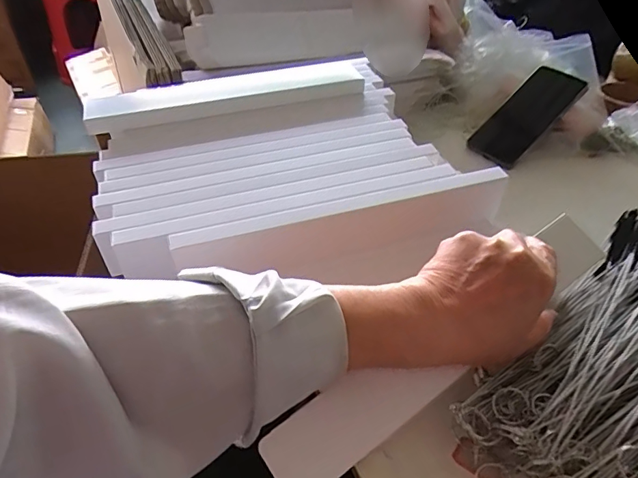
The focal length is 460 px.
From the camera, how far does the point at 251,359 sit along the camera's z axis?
0.270m

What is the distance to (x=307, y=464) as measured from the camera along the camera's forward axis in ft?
1.037

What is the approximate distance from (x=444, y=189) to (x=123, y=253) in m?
0.280

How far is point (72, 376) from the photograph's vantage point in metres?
0.225

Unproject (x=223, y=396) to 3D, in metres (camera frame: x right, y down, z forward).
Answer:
(-0.056, 0.092, 0.271)

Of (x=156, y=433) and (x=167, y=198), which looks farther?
(x=167, y=198)

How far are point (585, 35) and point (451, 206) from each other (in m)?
0.418

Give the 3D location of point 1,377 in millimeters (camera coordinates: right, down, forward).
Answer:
(-140, 61, 204)

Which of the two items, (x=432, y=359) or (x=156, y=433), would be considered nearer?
(x=156, y=433)

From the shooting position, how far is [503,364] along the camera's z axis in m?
0.353

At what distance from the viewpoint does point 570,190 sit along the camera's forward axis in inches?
24.23

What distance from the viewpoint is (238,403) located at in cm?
27.7

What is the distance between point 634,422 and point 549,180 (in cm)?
37.4

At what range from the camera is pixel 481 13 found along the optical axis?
2.398 feet

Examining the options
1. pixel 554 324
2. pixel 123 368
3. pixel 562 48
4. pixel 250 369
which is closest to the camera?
pixel 123 368

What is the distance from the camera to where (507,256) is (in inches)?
12.75

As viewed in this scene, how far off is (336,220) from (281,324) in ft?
0.487

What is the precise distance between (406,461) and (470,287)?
141mm

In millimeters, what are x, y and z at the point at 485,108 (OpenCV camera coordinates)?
(240, -189, 669)

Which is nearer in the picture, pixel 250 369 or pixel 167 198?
pixel 250 369

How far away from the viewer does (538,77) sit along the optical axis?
631mm

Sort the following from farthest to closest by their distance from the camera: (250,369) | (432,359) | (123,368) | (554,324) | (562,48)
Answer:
(562,48) → (554,324) → (432,359) → (250,369) → (123,368)

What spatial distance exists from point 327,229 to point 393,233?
2.59 inches
